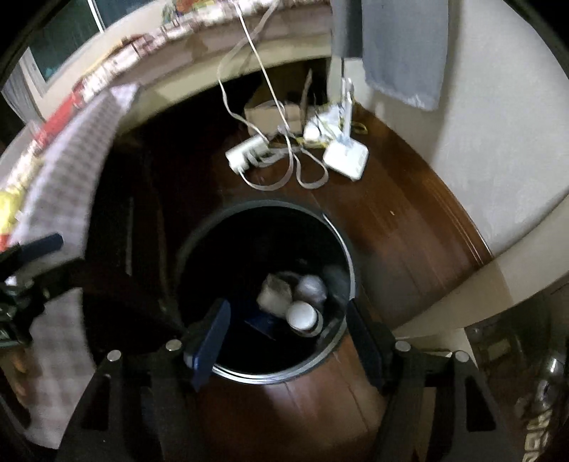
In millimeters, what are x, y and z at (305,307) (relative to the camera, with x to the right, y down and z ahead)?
(34, 111, 381)

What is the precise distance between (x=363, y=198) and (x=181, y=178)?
2.000 ft

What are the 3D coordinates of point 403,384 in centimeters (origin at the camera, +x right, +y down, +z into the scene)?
(3.9, 4.6, 5.4)

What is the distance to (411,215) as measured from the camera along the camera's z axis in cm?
52.4

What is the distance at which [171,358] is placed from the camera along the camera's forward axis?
0.065 m

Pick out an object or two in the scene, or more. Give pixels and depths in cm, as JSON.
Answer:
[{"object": "dark brown wooden floor", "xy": [409, 227], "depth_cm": 51.2}, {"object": "crumpled pale milk carton", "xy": [276, 293], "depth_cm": 42.0}, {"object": "white paper cup", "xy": [302, 315], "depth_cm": 37.4}, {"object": "round black trash bin", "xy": [341, 256], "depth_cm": 26.3}]

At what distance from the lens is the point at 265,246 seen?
1.335ft

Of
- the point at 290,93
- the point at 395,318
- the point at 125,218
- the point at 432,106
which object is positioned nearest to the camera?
the point at 432,106

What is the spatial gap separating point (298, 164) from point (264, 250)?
35.3 centimetres

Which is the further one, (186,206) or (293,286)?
(186,206)

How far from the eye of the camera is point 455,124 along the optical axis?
329 mm

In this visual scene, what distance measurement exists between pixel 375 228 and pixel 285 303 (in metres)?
0.300

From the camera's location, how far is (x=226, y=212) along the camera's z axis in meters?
0.302

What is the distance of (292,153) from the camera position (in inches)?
25.37

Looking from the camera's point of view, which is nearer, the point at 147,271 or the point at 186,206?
the point at 147,271

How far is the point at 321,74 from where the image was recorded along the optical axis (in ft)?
2.091

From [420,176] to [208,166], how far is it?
691 mm

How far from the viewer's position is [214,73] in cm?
47.2
